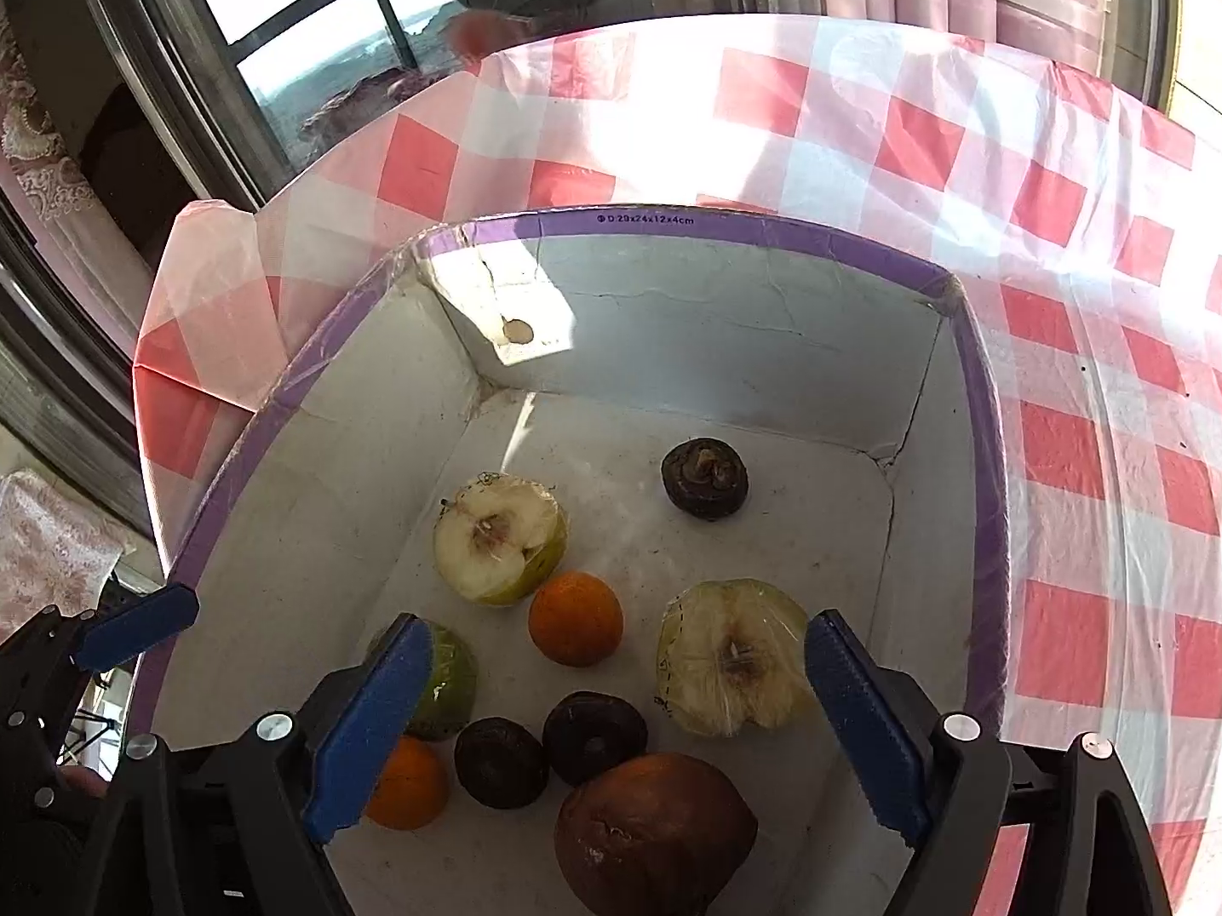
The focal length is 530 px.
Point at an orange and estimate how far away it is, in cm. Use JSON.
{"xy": [576, 613], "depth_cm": 20.0}
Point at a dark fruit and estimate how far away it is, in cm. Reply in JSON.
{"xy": [595, 732], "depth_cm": 18.0}
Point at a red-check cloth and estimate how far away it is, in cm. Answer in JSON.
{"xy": [864, 128], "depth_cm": 25.6}
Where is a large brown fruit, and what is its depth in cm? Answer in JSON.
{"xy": [651, 839], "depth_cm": 12.6}
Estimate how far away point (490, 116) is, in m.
0.281
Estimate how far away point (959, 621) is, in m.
0.107
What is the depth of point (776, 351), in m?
0.213
